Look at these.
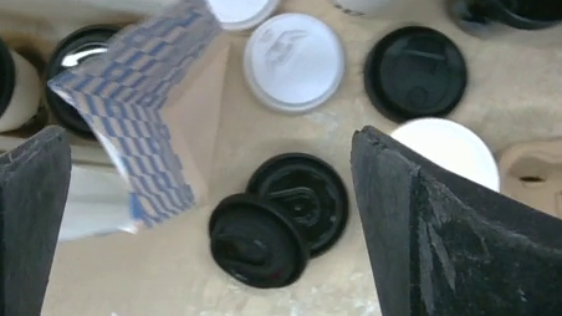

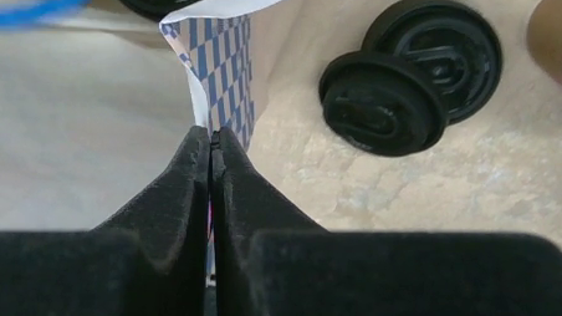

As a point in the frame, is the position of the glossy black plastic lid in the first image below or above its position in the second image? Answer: below
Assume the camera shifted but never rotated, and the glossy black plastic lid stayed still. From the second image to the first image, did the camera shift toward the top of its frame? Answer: yes
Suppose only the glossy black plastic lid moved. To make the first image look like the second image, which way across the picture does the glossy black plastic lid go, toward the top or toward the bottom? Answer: toward the top
